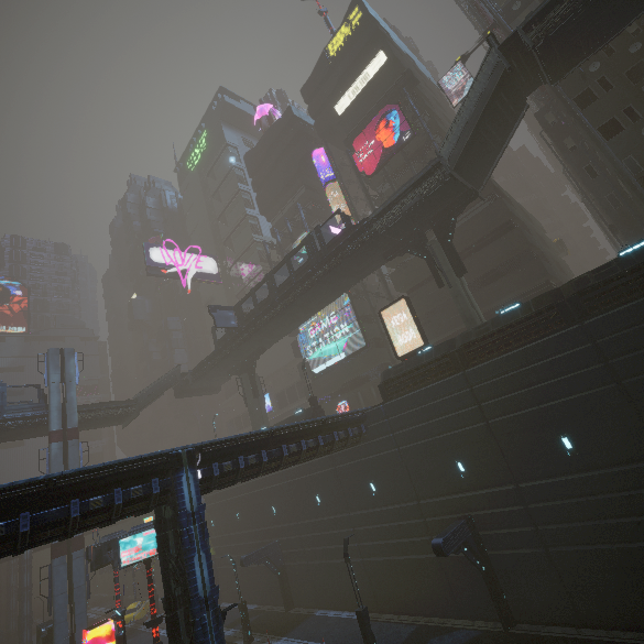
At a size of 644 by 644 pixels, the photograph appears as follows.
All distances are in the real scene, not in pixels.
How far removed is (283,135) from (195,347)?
1839 inches

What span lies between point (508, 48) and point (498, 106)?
2753 millimetres

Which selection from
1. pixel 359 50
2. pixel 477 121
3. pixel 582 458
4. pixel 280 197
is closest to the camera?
pixel 582 458

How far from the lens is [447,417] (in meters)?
20.2

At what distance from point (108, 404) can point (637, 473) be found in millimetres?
41384

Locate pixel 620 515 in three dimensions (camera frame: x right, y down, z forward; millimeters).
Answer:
(12457, 8086, 14893)

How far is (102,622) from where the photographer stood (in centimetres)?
2432

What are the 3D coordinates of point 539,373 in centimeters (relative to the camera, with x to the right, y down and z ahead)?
(1048, 248, 1706)

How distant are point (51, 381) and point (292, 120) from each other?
43.0 meters

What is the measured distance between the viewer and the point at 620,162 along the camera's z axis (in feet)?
74.1

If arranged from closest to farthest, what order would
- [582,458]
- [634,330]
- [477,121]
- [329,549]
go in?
1. [634,330]
2. [582,458]
3. [477,121]
4. [329,549]

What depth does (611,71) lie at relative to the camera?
2340 centimetres

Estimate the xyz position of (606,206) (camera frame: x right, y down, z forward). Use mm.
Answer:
(21655, -8847, 26910)

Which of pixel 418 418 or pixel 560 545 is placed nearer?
pixel 560 545

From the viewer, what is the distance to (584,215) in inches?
3058

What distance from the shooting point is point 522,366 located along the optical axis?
17.7 metres

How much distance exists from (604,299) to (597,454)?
6811 millimetres

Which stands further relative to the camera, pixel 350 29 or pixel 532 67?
pixel 350 29

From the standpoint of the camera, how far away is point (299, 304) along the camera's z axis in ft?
107

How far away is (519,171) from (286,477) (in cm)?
7470

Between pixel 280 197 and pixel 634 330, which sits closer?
pixel 634 330

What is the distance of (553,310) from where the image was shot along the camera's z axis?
17199 millimetres

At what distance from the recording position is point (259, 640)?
24849 mm
